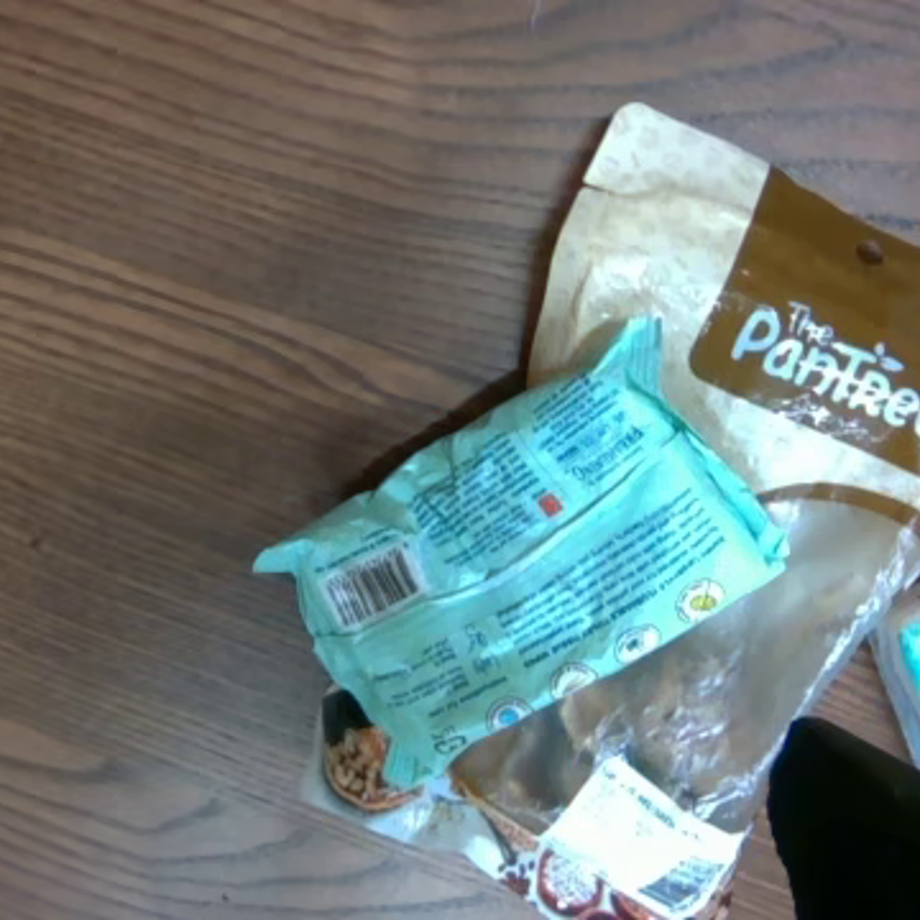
[request] Mirror the photo across its vertical centre line. From the brown PanTree pouch, which way is the teal packet @ (x=563, y=532) now, right or left?
[reply] Right.
[request] If you swept your eyes up from the bottom edge of the picture, which of the brown PanTree pouch or the teal packet @ (x=563, y=532) would you come to first?
[reply] The teal packet.
[request] If the teal packet @ (x=563, y=532) and the brown PanTree pouch were packed into a tray keeping their left-to-right order from the photo, which end would the brown PanTree pouch go in, left or right?
[reply] Right.
[request] Cropping away the upper part of the picture bit by bit, which of the teal packet @ (x=563, y=532) or the brown PanTree pouch is the last to remain?
[reply] The teal packet.
